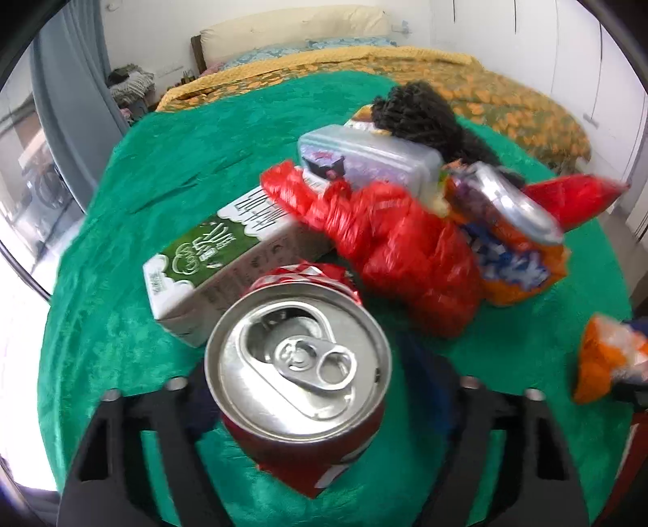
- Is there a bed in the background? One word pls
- Yes
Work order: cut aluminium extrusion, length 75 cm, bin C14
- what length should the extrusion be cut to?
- 75 cm
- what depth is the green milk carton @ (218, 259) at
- It's 11.8 cm away.
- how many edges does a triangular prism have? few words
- Nine edges
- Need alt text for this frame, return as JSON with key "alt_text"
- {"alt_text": "Wrist camera view of a can, a carton and assorted packaging on a green cover in a bedroom"}
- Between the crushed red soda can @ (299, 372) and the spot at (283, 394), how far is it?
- Straight line: 0.9 cm.
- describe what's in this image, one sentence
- A gripper's-eye view of a green-covered round surface holding a drink can, a carton, a clear plastic container, a red plastic bag and some packets, with a bed behind it.
